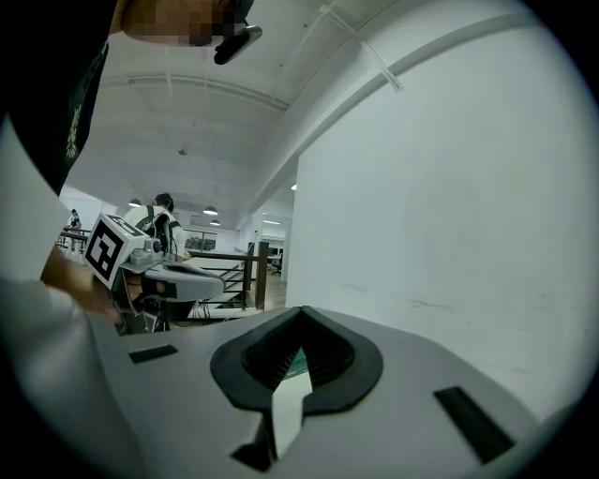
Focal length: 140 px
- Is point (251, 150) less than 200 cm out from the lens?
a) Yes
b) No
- b) No
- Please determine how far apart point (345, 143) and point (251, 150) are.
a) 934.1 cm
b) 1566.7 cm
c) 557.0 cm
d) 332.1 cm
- d) 332.1 cm
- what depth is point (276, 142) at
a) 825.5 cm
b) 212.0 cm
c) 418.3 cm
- b) 212.0 cm
